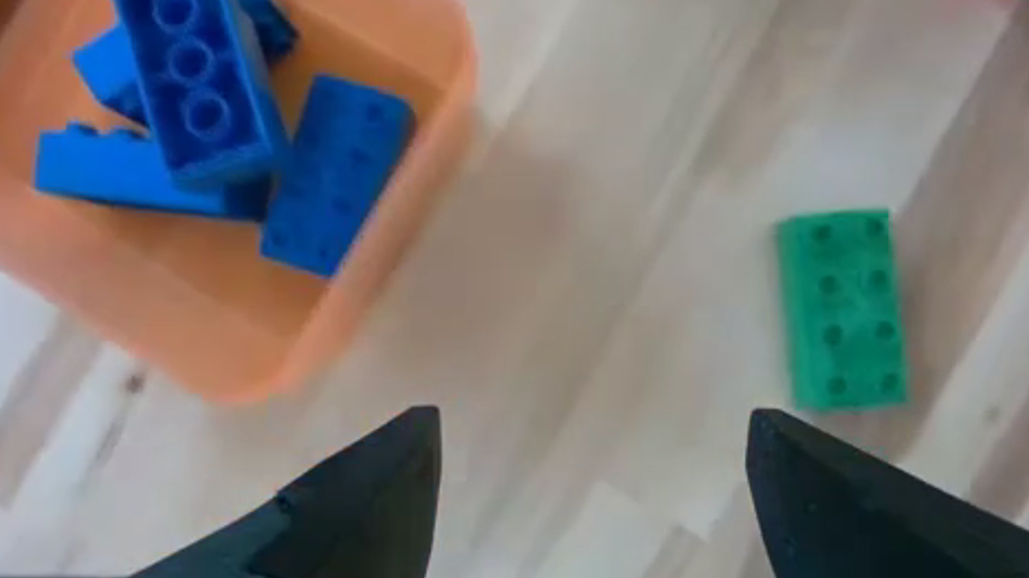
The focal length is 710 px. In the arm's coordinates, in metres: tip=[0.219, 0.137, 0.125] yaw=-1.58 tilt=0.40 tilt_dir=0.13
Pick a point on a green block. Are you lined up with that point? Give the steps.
Green block: at (845, 308)
Where the gripper would land: (597, 395)
Gap right in the picture ≈ 0.078 m
Gap up in the picture ≈ 0.028 m
Picture right, in the arm's axes = (cos(yaw), sin(yaw)) = (cos(-1.58), sin(-1.58)) = (-0.009, -1.000)
Picture up, in the arm's axes = (-sin(yaw), cos(yaw)) = (1.000, -0.009)
Move = gap right × picture right + gap up × picture up = 0.078 × (-0.009, -1.000) + 0.028 × (1.000, -0.009) = (0.027, -0.078) m
Goal = tip + move = (0.219, 0.137) + (0.027, -0.078) = (0.246, 0.059) m
Distance to move = √(0.027² + (-0.078)²) = 0.083 m
Lined up (within 0.02 m)? 0.083 ≥ 0.02, so no
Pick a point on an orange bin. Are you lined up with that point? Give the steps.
Orange bin: at (247, 321)
Where the gripper would land: (597, 395)
Gap right in the picture ≈ -0.124 m
Gap up in the picture ≈ 0.027 m
Picture right, in the arm's axes = (cos(yaw), sin(yaw)) = (cos(-1.58), sin(-1.58)) = (-0.009, -1.000)
Picture up, in the arm's axes = (-sin(yaw), cos(yaw)) = (1.000, -0.009)
Move = gap right × picture right + gap up × picture up = -0.124 × (-0.009, -1.000) + 0.027 × (1.000, -0.009) = (0.028, 0.124) m
Goal = tip + move = (0.219, 0.137) + (0.028, 0.124) = (0.247, 0.261) m
Distance to move = √(0.028² + 0.124²) = 0.127 m
Lined up (within 0.02 m)? 0.127 ≥ 0.02, so no
